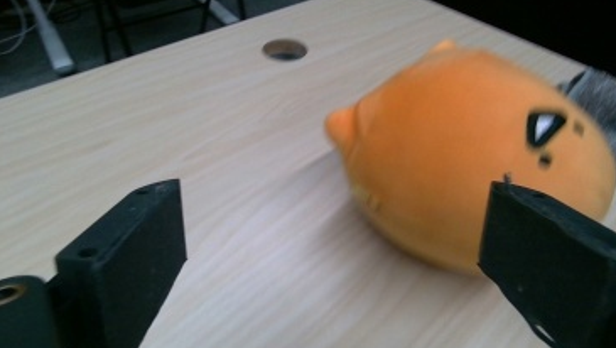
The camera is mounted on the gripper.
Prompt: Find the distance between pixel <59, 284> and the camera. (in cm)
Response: 6 centimetres

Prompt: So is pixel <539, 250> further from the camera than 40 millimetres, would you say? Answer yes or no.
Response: yes

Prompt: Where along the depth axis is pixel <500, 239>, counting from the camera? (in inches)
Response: 3 inches

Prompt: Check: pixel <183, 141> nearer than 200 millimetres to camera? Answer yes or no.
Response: no

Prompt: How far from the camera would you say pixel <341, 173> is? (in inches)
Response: 11 inches

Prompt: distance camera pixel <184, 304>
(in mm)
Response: 208 millimetres

